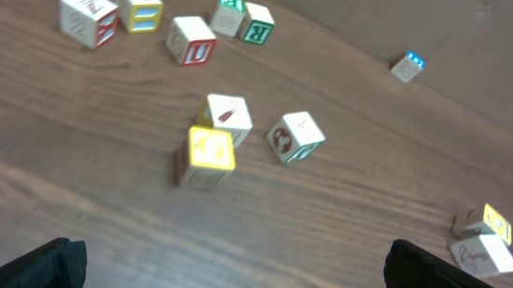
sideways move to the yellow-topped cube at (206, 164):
left 1 centimeter
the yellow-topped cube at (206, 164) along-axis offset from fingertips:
9 centimeters
